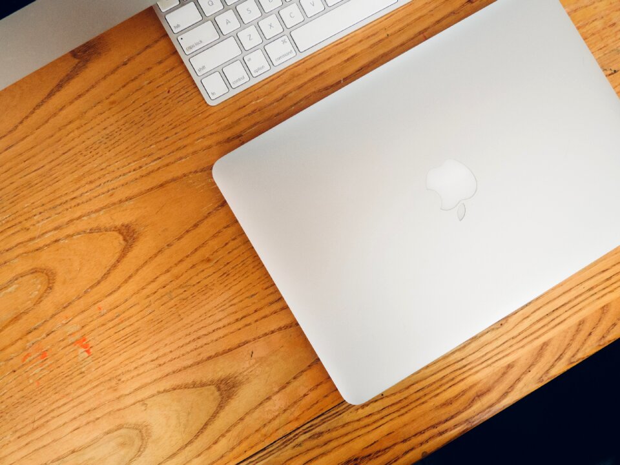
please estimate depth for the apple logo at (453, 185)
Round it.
The distance between the lens and the apple logo at (453, 185) is 54 centimeters.

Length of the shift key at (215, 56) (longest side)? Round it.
Along its longest axis, the shift key at (215, 56) measures 4 centimeters.

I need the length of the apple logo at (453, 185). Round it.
At its longest, the apple logo at (453, 185) measures roughly 5 centimeters.

